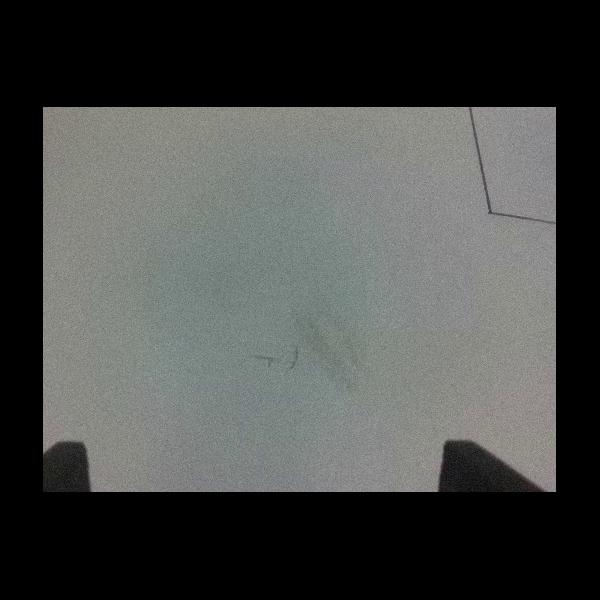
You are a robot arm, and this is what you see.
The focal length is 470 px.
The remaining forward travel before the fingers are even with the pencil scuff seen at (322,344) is 8.4 inches.
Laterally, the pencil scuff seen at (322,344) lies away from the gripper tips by 1.9 inches to the right.
